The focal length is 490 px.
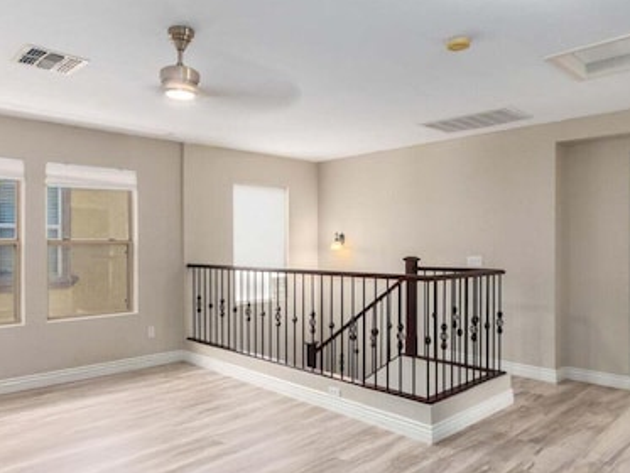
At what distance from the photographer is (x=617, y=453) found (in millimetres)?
3288

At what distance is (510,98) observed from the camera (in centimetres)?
409

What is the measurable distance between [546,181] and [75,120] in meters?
4.62

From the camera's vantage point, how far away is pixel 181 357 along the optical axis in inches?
219

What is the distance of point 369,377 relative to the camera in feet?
20.0

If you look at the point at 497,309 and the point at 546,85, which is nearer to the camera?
the point at 546,85

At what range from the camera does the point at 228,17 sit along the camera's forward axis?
99.0 inches

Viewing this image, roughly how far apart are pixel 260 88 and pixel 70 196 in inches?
97.4

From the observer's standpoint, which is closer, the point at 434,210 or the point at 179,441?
the point at 179,441

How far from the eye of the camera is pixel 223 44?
2.86 m

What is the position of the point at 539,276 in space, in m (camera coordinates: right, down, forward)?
(2.22, 0.40, 4.99)

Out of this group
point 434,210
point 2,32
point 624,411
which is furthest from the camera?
point 434,210

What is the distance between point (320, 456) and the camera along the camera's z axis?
10.3ft

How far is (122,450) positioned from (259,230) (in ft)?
12.5

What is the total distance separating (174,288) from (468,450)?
140 inches

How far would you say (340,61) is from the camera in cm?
318

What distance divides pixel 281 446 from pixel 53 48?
9.55ft

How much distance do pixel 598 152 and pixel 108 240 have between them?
16.5 ft

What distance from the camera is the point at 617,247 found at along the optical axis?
478 centimetres

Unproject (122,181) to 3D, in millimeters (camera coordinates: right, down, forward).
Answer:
(-2060, -584, 5119)

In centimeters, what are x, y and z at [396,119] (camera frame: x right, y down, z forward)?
(76, -111, 470)

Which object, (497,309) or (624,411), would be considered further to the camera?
(497,309)

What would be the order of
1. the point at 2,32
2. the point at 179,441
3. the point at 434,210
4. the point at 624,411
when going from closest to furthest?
the point at 2,32 → the point at 179,441 → the point at 624,411 → the point at 434,210
